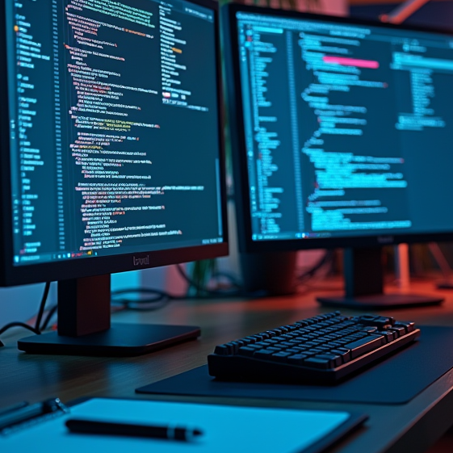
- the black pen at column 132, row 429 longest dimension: 13 cm
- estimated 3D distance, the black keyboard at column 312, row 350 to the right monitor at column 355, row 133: 68 cm
